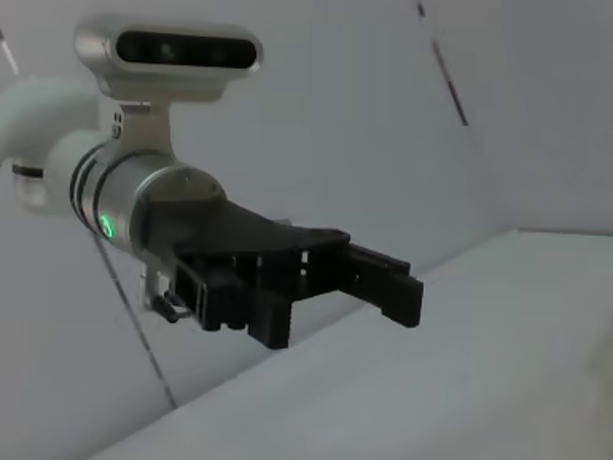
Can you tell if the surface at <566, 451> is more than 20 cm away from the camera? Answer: Yes.
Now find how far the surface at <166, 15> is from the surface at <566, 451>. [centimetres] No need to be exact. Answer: Somewhere around 59 cm.
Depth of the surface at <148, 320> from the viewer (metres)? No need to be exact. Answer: The surface at <148, 320> sits about 0.97 m away.
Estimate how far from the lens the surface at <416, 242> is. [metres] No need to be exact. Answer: Somewhere near 1.06 m.
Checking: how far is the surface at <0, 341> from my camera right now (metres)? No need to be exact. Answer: Estimated at 0.92 m.
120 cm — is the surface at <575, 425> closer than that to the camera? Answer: Yes.
